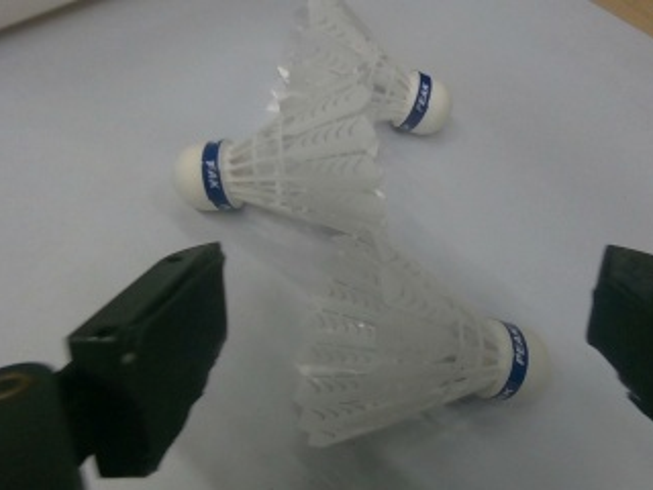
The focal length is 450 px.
**How far from the camera would you say the surface at (386, 462) is?
[a] 0.143 m [b] 0.282 m [c] 0.558 m [d] 1.104 m**
[a]

**Looking at this photo, would you say the surface at (211, 217) is nearer to the camera than the surface at (203, 335)?
[a] Yes [b] No**
[b]

**What distance separates the surface at (300, 329) from the camera?
[a] 0.019 m [b] 0.079 m [c] 0.161 m [d] 0.039 m**
[c]

**Please compare the surface at (278, 448) and the surface at (572, 160) and say which is nearer to the camera.
[a] the surface at (278, 448) [b] the surface at (572, 160)**
[a]

**How far does the surface at (211, 217) sit from the surface at (203, 329)?
[a] 0.102 m [b] 0.052 m**
[a]

